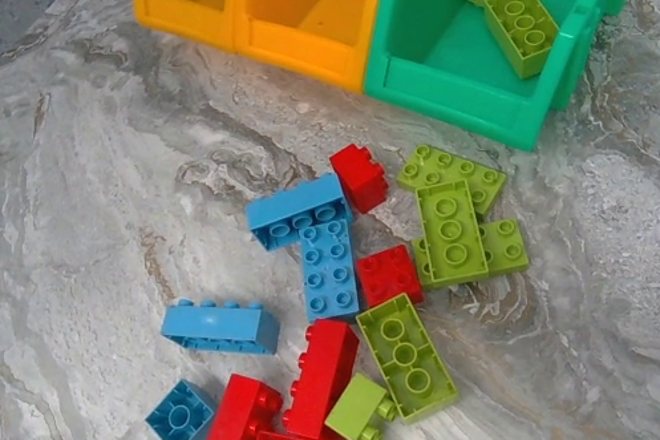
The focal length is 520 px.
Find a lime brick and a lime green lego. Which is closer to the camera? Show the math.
Lime brick: pixel (430, 166), depth ~ 33.9 cm
Lime green lego: pixel (422, 388), depth ~ 28.0 cm
Compare the depths: 28.0 < 33.9
Answer: lime green lego
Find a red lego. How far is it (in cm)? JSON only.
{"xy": [248, 408], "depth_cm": 27.9}
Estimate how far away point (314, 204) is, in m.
0.323
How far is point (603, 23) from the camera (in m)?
0.364
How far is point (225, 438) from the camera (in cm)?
27.6
